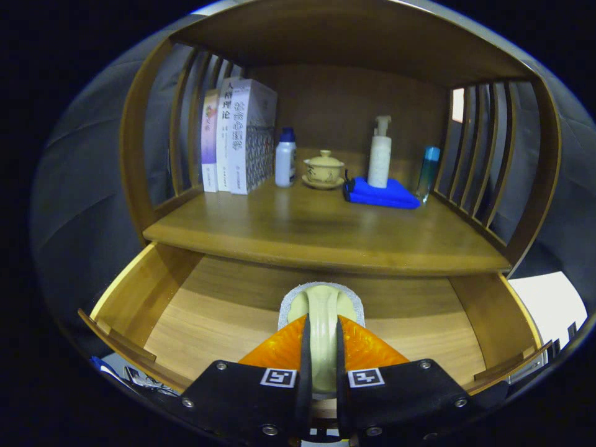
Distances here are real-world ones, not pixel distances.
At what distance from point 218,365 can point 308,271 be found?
28.1 centimetres

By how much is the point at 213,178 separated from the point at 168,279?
0.224 m

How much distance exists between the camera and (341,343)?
9.6 centimetres

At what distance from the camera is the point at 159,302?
0.226m

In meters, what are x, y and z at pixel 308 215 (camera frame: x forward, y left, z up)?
(0.294, -0.015, 0.013)

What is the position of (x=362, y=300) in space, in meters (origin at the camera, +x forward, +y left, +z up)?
(0.278, -0.096, -0.134)

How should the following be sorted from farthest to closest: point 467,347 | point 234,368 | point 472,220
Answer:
point 472,220 > point 467,347 > point 234,368

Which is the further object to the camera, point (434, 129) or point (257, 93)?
point (434, 129)

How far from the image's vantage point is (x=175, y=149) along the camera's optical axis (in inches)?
10.51

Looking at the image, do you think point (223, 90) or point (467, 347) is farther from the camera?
point (223, 90)

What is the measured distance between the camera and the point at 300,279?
32.2 cm

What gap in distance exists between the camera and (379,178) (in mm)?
394

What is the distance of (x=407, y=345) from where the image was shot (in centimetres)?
19.5

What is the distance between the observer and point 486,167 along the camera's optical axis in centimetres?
22.3

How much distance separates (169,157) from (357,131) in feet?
1.331

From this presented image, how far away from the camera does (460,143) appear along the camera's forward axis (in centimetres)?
29.7

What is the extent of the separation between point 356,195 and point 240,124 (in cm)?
24.6

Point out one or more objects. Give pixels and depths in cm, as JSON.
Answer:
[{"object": "pump bottle", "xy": [380, 155], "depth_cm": 37.3}, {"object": "lidded teacup", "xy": [324, 167], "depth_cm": 36.6}, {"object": "varnished wooden countertop", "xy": [317, 230], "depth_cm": 25.6}, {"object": "folded blue cloth", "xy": [382, 194], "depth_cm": 34.6}]
